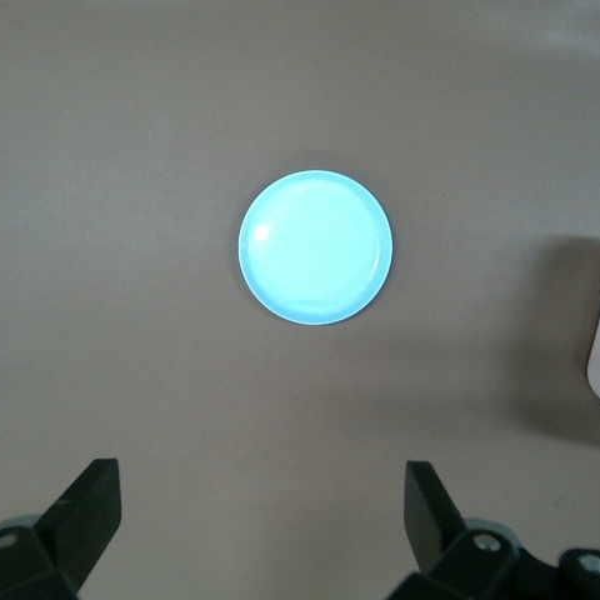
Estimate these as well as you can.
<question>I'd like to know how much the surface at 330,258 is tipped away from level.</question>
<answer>Approx. 1 degree.</answer>
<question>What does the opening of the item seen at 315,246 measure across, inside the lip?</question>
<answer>Approx. 0.172 m.</answer>
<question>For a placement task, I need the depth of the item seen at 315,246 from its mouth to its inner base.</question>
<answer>Approx. 0.012 m.</answer>
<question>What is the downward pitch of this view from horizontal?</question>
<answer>Approx. 87 degrees.</answer>
